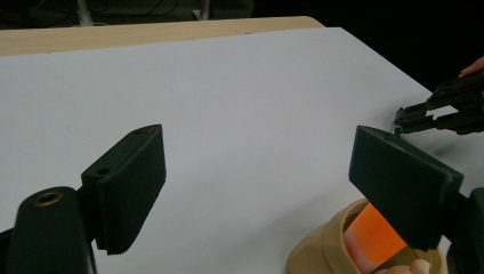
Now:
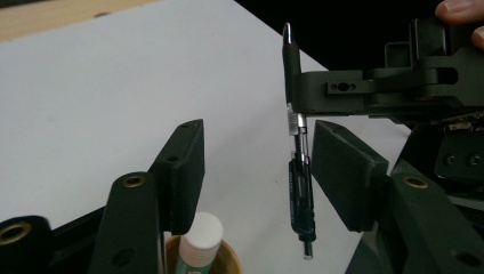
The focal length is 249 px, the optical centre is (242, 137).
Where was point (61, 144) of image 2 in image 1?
[228, 118]
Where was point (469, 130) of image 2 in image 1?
out of view
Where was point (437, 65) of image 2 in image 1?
moved
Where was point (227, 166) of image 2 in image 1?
hidden
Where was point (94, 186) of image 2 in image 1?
[254, 156]
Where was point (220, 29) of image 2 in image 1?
[348, 57]
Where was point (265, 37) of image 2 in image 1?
[389, 70]
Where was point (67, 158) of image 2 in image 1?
[233, 129]
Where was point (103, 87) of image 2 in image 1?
[257, 83]
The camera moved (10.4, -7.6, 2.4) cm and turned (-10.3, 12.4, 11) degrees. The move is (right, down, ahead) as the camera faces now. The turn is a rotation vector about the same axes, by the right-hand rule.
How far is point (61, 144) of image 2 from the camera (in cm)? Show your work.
Match in image 1: (228, 118)
Lens distortion: small
Without the rotation = (228, 118) rotated by (10.3, -12.4, -11) degrees = (163, 79)
Shift in x = 163 - 61 = 102 px
Pixels from centre = 163 - 242 = -79 px
Depth = (focal length * move right - pixels from centre * move ahead) / shift = (249 * 10.4 - (-79) * 2.4) / 102 = (2589.6 - (-189.6)) / 102 = 2779.2 / 102 = 27.2 cm
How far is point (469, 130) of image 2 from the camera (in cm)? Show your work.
Match in image 1: out of view, so can't triangulate
Estimated depth ≈ 15.6 cm
